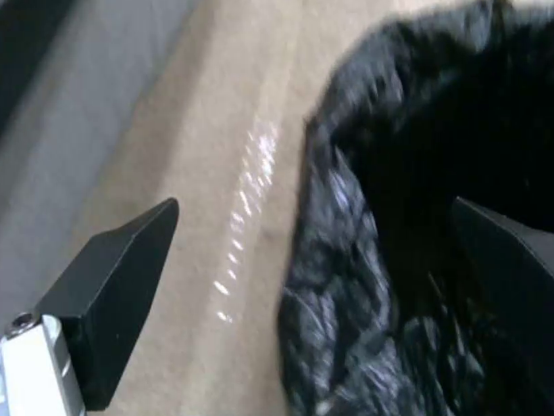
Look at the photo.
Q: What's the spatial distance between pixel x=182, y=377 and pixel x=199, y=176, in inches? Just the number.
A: 7.8
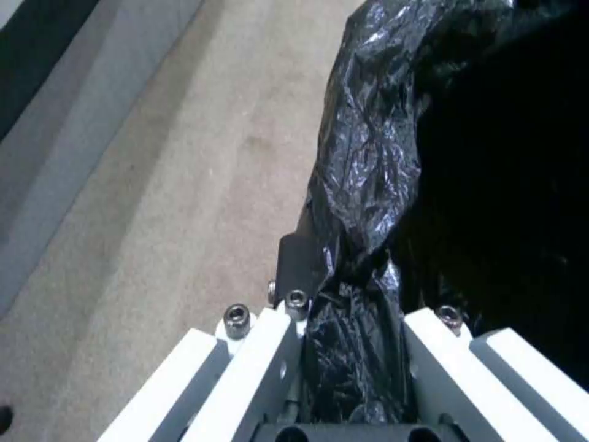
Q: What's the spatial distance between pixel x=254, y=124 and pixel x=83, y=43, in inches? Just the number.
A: 11.0
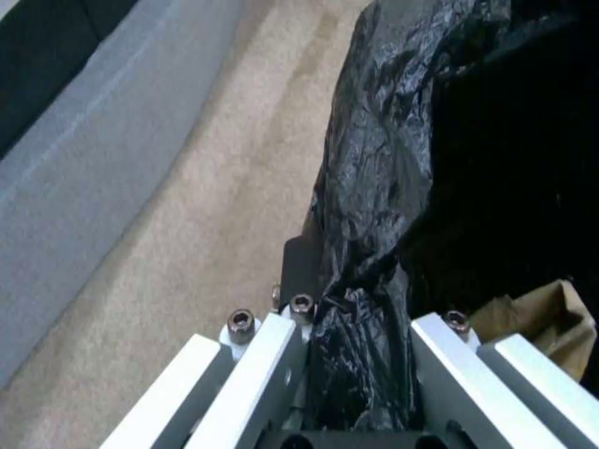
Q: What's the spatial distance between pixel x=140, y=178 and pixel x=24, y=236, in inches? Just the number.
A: 6.4
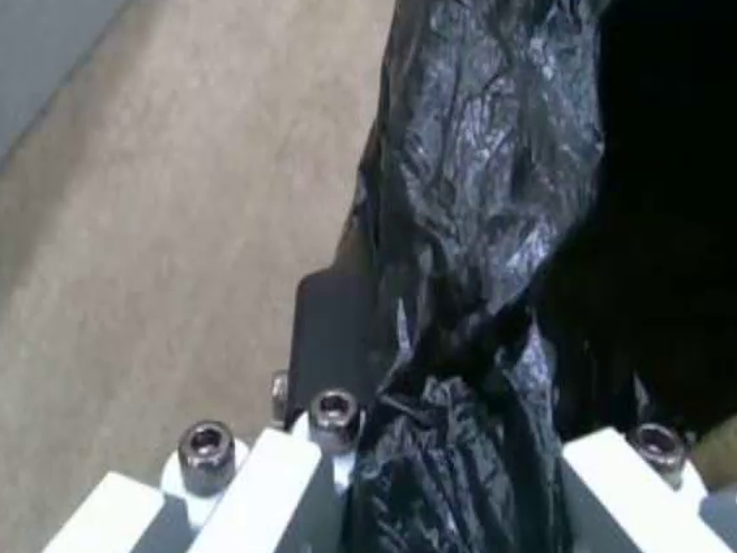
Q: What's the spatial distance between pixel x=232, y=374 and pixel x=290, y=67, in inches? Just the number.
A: 8.9
